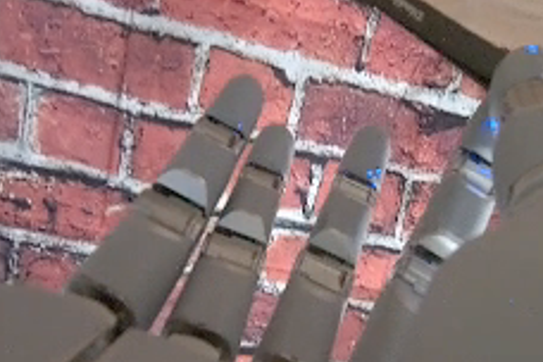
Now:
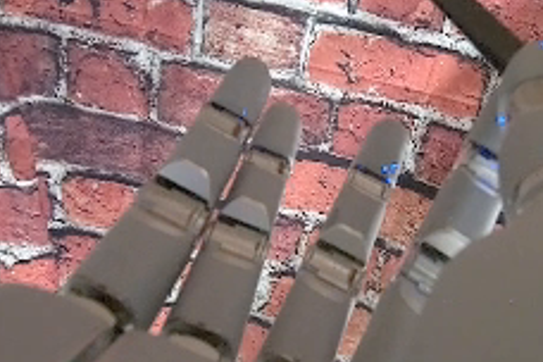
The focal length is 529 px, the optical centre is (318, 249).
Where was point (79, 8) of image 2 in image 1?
[36, 213]
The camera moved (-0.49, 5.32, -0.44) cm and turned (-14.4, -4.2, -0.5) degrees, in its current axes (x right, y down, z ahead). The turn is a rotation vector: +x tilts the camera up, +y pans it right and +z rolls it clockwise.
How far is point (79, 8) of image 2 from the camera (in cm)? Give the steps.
Same point in image 1: (36, 213)
Lens distortion: small, but non-square pixels can throw off triangulation
Depth by eye ≈ 51.6 cm
